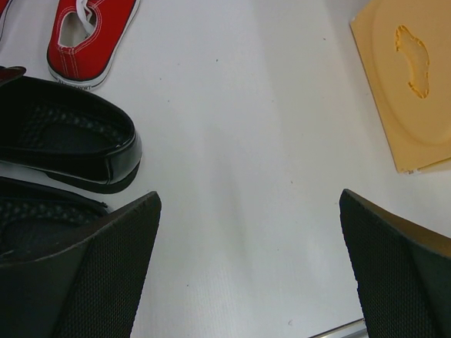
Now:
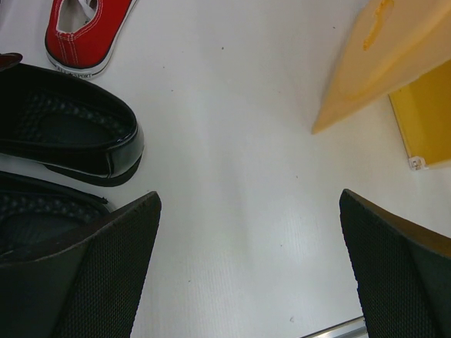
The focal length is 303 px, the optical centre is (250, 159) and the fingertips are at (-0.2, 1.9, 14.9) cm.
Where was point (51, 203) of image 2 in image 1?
[52, 209]
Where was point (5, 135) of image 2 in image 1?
[8, 145]
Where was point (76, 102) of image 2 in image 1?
[76, 112]
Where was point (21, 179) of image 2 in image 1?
[22, 183]
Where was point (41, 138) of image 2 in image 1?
[42, 147]
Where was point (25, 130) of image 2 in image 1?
[27, 140]
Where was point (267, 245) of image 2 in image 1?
[264, 249]
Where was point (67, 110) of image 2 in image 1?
[68, 120]
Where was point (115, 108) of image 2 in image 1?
[113, 117]
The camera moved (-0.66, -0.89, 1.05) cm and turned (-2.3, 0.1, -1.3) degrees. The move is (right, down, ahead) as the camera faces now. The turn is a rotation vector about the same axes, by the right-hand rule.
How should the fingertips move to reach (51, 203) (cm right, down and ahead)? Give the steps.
In image 1: (52, 209)
Lens distortion: small
Without the rotation = (52, 209) rotated by (2.3, -0.1, 1.3) degrees = (51, 192)
Shift in y = 192 - 203 = -11 px
Pixels from centre = 192 - 159 = 33 px
Depth = (focal length · move down - pixels from centre · move ahead) / shift = (303 · (-0.89) - 33 · 1.05) / (-11) = (-269.67 - 34.65) / (-11) = -304.32 / (-11) = 27.7 cm
Right of the camera ≈ -18.5 cm
Down from the camera ≈ 4.1 cm
Offset = (right, down, depth) - fingertips = (-18.5, 4.1, 27.7) - (-0.2, 1.9, 14.9) = (-18.3, 2.2, 12.8) cm
Would the fingertips close on that exact spot? no
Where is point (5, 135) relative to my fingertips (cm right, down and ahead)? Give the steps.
In image 1: (8, 145)
Lens distortion: small
Without the rotation = (8, 145) rotated by (2.3, -0.1, 1.3) degrees = (7, 127)
Shift in y = 127 - 135 = -8 px, too small to triangulate
Depth ≈ 28.0 cm
Right of the camera ≈ -23.0 cm
Down from the camera ≈ -2.2 cm
Offset = (right, down, depth) - fingertips = (-23.0, -2.2, 28.0) - (-0.2, 1.9, 14.9) = (-22.8, -4.1, 13.1) cm
Would the fingertips close on that exact spot? no
